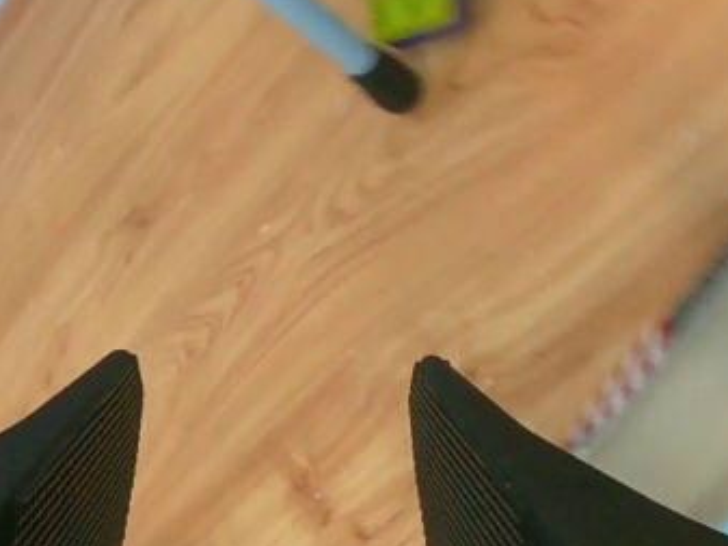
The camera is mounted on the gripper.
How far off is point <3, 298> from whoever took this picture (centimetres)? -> Somewhere near 56.7 cm.
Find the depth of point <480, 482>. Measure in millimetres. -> Approximately 99 mm.
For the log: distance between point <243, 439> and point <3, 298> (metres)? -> Approximately 0.239 m.
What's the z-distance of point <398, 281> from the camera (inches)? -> The camera is 14.4 in from point <398, 281>.
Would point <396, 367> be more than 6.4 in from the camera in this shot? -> yes
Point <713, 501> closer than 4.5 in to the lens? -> no
